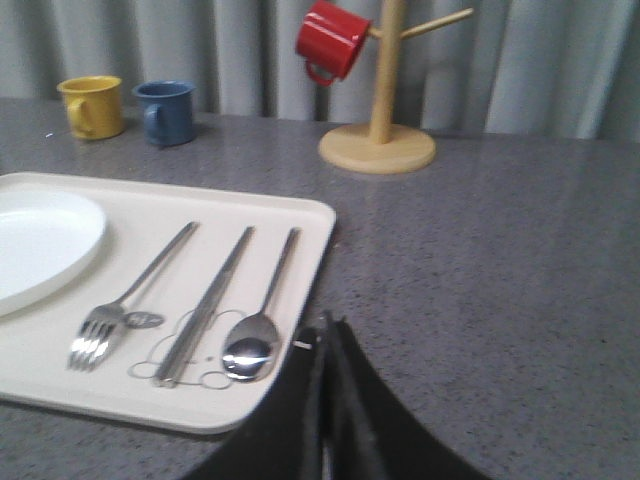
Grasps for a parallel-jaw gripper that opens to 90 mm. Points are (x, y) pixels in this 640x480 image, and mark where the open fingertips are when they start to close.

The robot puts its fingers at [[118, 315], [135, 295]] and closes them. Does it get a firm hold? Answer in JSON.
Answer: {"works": false, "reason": "too_narrow"}

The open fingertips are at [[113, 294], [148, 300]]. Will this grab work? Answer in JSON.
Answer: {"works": true}

